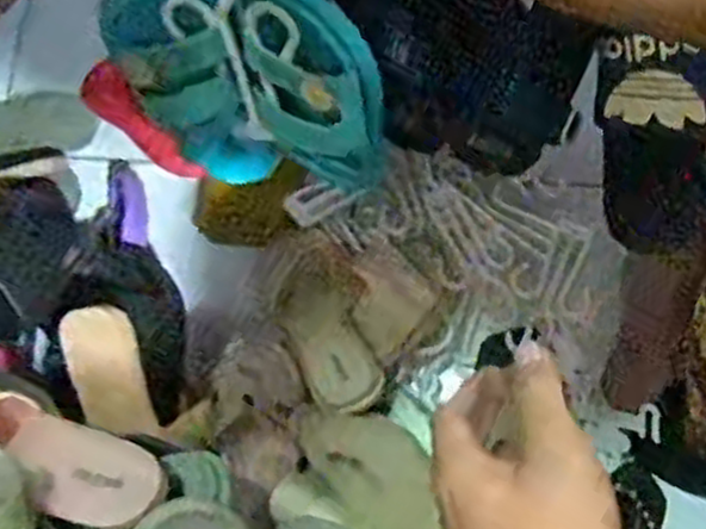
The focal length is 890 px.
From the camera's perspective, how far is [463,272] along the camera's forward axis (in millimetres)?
919

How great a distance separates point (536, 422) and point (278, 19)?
0.355 metres

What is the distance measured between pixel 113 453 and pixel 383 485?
0.674 ft

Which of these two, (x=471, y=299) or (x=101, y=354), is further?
(x=471, y=299)

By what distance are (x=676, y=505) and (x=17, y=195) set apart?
691 mm

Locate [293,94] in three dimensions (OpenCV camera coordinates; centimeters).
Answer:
(-3.4, -11.1, 62.2)

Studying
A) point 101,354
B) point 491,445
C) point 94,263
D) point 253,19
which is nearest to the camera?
point 491,445

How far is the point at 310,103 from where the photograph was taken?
0.624 m

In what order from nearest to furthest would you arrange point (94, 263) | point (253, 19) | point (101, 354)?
1. point (253, 19)
2. point (101, 354)
3. point (94, 263)

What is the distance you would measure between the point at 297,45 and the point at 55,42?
1.841 feet

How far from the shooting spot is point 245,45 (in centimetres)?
60.9

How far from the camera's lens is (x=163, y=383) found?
2.651 feet

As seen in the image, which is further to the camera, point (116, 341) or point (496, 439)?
point (116, 341)

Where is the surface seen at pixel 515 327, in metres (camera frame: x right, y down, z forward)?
(0.167, 0.064, 0.895)

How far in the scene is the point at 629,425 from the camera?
2.686 ft

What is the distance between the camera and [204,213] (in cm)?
102.7

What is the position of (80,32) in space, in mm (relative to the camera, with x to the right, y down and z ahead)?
(-283, -248, 1075)

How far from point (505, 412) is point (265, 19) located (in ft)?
1.114

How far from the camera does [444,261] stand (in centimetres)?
91.9

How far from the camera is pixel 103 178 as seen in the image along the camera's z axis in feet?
3.627

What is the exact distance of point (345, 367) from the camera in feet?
2.831

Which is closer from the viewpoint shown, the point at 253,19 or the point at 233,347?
the point at 253,19

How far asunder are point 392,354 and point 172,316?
206mm
